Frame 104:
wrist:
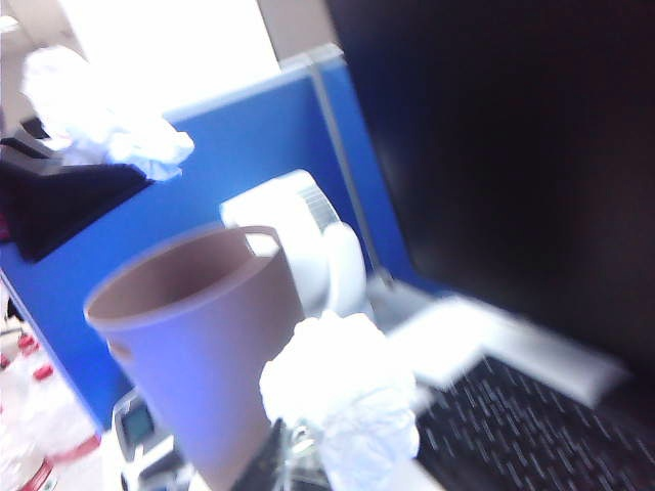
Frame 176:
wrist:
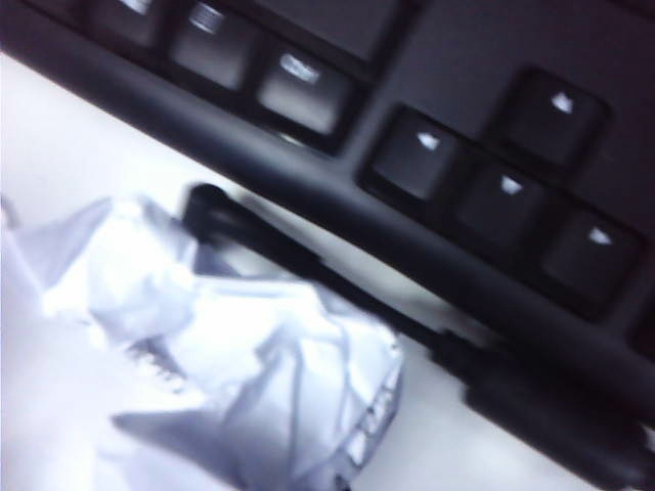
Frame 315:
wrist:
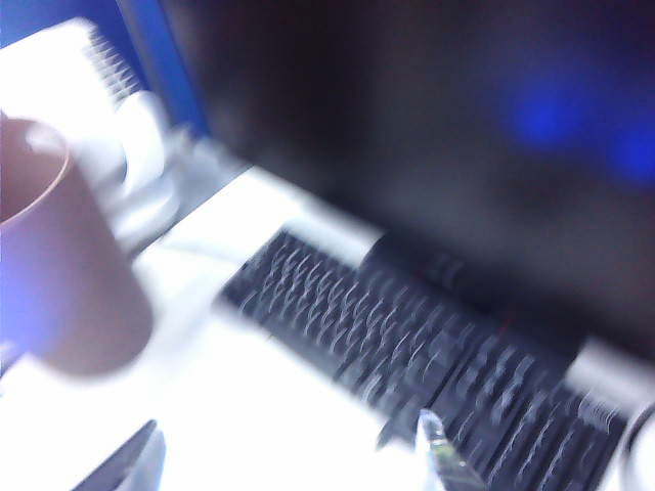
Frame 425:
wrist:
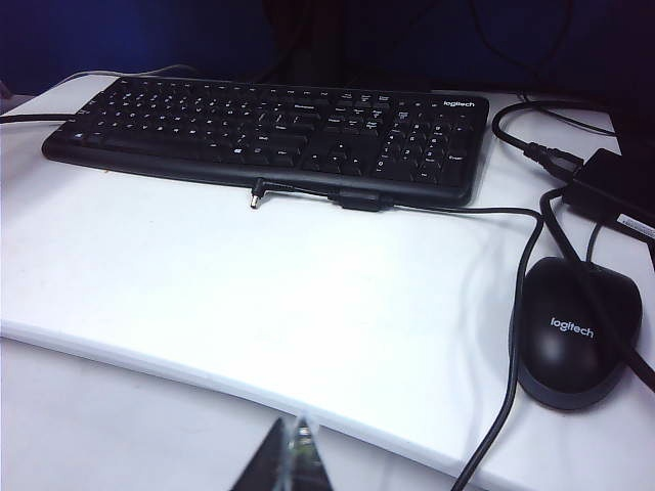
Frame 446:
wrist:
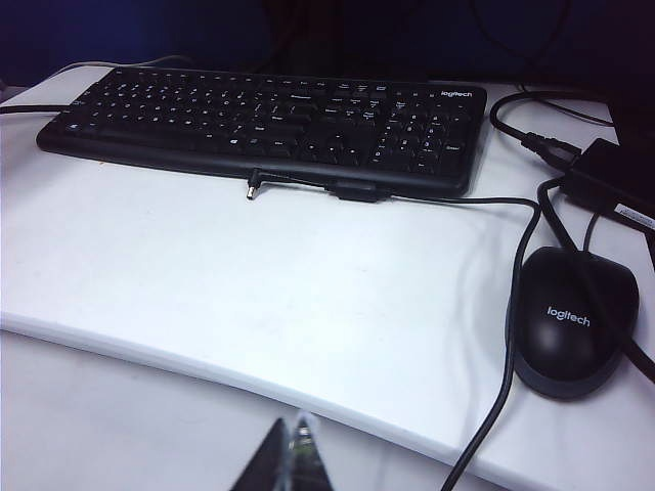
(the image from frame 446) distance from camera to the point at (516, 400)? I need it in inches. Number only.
9.5
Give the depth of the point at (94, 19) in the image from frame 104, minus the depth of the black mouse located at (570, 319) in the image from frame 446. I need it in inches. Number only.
52.9
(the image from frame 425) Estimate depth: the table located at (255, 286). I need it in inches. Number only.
12.9
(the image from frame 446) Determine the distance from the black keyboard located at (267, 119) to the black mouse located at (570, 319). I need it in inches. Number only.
12.9
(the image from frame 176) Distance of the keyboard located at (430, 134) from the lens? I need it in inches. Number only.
4.0
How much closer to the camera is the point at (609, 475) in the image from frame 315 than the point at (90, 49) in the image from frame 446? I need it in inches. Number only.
10.5
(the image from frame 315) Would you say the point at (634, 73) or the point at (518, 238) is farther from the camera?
point at (518, 238)
